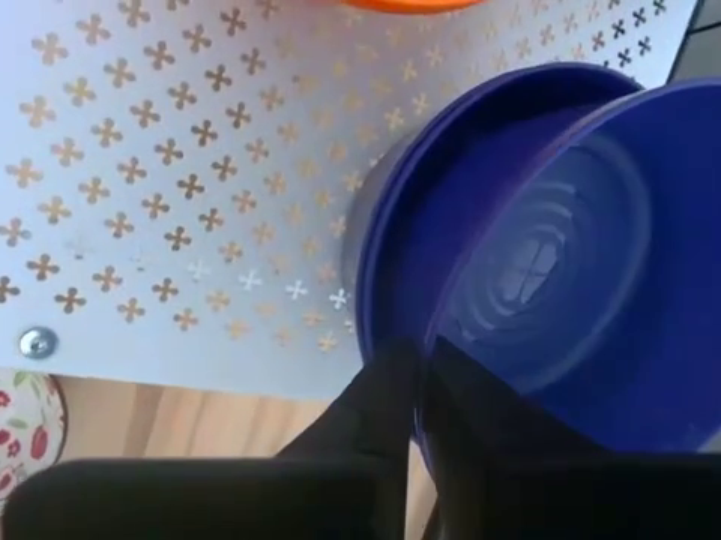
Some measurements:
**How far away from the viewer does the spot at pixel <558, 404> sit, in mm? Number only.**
161

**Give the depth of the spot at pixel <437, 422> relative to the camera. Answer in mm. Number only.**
88

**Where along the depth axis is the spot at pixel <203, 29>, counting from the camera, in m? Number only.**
0.137

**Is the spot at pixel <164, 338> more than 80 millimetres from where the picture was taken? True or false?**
true

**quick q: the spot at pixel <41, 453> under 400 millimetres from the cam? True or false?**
true

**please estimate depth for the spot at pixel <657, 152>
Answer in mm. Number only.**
137

